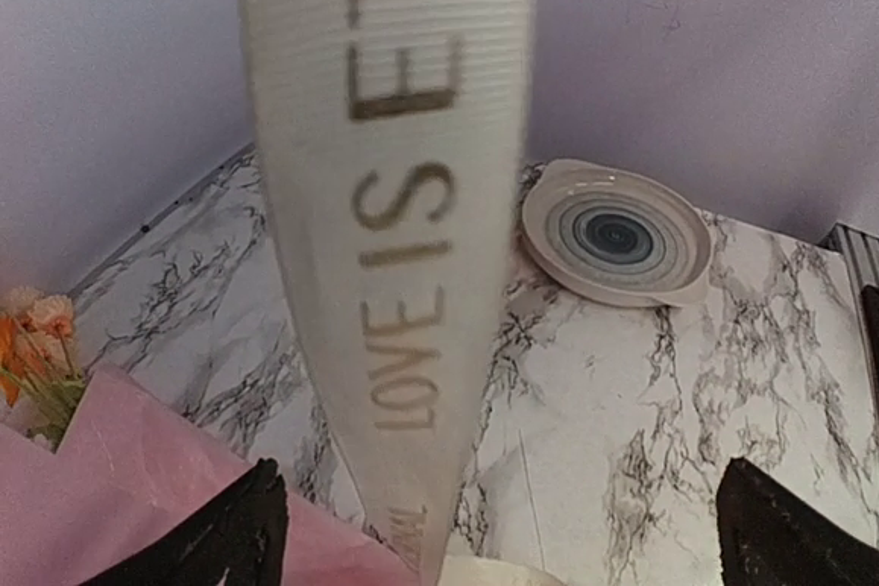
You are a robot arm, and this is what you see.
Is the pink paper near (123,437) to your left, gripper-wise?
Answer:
Yes
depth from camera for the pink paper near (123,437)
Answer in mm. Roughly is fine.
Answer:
About 229 millimetres from the camera.
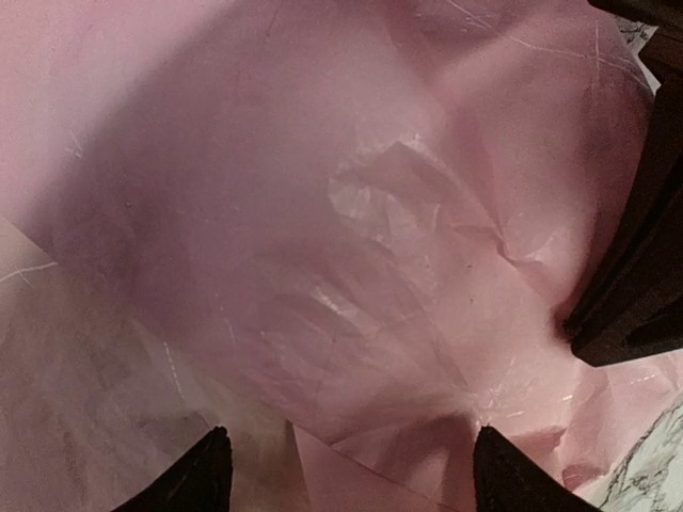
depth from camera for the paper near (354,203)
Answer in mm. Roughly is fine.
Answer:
About 97 millimetres from the camera.
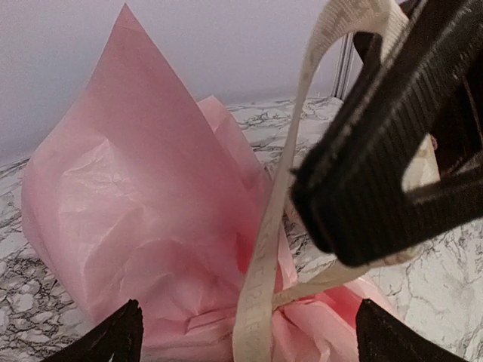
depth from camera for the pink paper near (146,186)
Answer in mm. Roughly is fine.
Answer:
About 180 millimetres from the camera.
